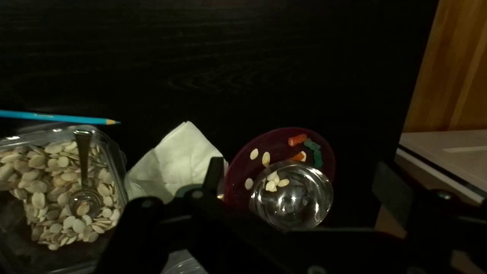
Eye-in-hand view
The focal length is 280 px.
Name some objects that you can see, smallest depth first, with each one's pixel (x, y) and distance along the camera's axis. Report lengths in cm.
- blue pencil: [3, 113]; 29.2 cm
- pumpkin seed: [11, 158]; 30.6 cm
- pumpkin seed: [51, 148]; 31.8 cm
- pumpkin seed: [62, 161]; 32.4 cm
- pumpkin seed: [38, 198]; 32.7 cm
- clear plastic container: [19, 254]; 32.7 cm
- pumpkin seed: [102, 188]; 34.3 cm
- metal spoon: [86, 200]; 34.7 cm
- pumpkin seed: [84, 207]; 35.0 cm
- pumpkin seed: [108, 201]; 35.4 cm
- pumpkin seed: [78, 226]; 35.7 cm
- white napkin: [182, 157]; 37.6 cm
- dark red plate: [275, 142]; 41.2 cm
- red gummy candy: [292, 141]; 41.6 cm
- pumpkin seed: [266, 157]; 41.9 cm
- green gummy candy: [308, 143]; 42.6 cm
- green gummy candy: [318, 162]; 45.2 cm

